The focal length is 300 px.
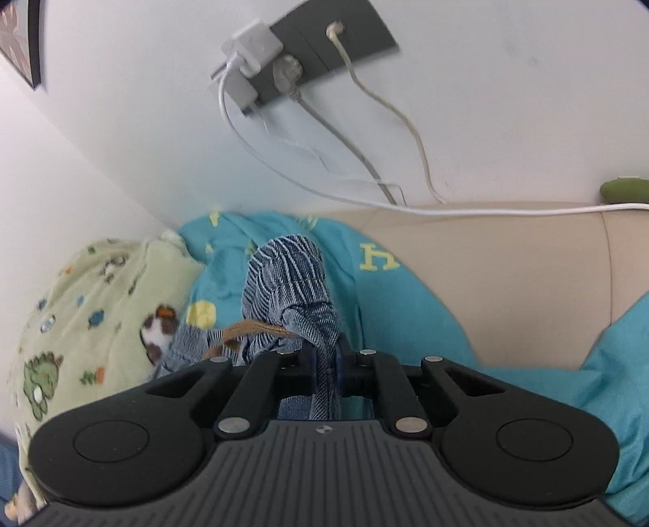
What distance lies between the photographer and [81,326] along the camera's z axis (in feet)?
1.75

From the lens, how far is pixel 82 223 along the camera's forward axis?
2.873 ft

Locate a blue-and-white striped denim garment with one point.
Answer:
(290, 276)

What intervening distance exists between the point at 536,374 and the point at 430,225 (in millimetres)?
209

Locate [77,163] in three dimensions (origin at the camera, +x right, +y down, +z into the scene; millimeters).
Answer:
(-969, -391, 828)

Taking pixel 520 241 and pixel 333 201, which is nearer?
pixel 520 241

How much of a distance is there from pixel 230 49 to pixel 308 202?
311 millimetres

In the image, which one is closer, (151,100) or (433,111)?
(433,111)

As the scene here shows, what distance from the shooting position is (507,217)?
10.82 inches

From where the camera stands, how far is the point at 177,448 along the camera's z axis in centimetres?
4.5

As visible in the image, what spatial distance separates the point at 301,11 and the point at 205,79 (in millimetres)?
196

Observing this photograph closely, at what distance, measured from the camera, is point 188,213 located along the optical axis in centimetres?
86.1

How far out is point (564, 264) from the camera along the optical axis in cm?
20.6

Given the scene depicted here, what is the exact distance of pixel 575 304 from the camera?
18.1cm

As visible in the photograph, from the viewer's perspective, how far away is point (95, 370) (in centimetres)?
45.7

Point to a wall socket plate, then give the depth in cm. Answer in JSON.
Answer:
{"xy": [316, 53], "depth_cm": 25.5}

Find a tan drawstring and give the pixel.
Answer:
(252,329)

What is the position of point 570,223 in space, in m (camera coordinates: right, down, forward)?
(0.238, -0.040, 0.223)

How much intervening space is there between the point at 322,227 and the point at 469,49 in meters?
0.28

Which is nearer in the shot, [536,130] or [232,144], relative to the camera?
[536,130]

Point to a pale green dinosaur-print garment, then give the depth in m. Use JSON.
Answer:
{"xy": [93, 308], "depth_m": 0.567}
